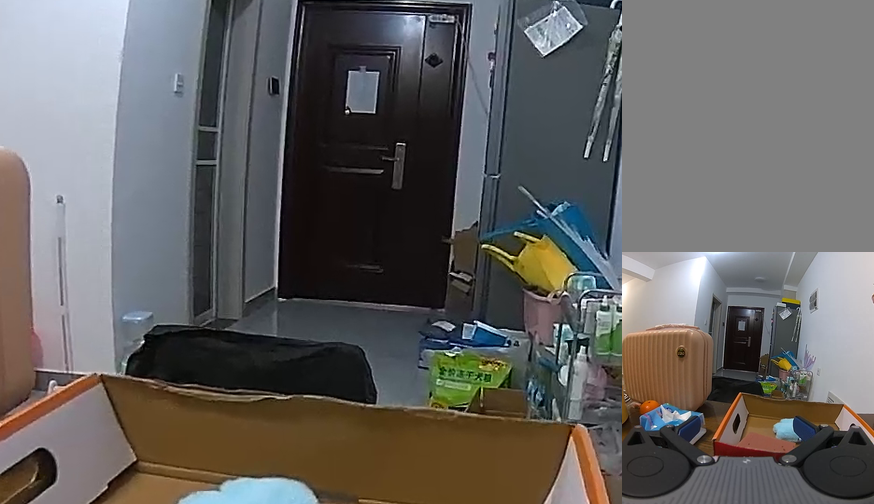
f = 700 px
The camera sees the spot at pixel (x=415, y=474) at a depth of 0.41 metres.
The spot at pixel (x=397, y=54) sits 4.57 metres from the camera.
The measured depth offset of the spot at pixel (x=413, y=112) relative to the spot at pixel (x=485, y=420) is 4.19 metres.
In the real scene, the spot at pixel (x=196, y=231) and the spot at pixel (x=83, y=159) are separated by 1.12 metres, point to point.
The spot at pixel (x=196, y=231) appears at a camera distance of 3.78 metres.
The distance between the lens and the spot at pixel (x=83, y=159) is 2.74 metres.
